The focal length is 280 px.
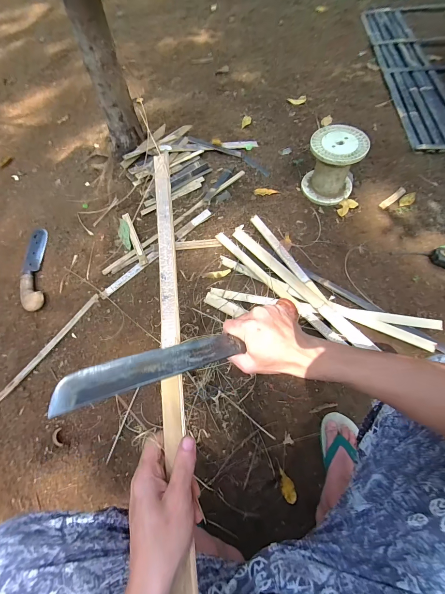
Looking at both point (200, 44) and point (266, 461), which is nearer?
point (266, 461)

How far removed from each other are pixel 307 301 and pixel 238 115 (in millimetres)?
1138

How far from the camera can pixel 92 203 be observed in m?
1.158

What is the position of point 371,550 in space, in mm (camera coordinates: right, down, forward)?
(208, 353, 390)

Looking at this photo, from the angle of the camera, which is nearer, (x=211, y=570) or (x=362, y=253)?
(x=211, y=570)

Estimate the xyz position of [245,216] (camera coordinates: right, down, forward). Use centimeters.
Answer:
(9.0, -30.6, 107.0)

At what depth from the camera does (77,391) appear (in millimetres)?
280

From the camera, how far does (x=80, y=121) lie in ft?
5.301

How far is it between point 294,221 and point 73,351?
92.6 cm

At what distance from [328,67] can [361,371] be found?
220.2 centimetres

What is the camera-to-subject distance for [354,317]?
850mm

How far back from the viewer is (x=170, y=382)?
337 millimetres

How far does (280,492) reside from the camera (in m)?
0.675

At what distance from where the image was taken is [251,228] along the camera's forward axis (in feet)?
3.453

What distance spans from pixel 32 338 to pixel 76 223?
482mm

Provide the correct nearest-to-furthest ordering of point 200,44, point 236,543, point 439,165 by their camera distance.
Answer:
point 236,543 → point 439,165 → point 200,44

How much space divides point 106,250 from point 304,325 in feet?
2.498

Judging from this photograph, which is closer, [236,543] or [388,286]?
[236,543]

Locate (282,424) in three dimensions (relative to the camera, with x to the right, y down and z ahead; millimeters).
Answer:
(164, 345, 760)

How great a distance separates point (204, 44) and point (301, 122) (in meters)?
1.261

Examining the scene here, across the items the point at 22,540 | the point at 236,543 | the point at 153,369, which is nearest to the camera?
the point at 153,369

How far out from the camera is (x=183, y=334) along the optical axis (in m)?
0.901

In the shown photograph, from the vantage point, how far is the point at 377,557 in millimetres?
381
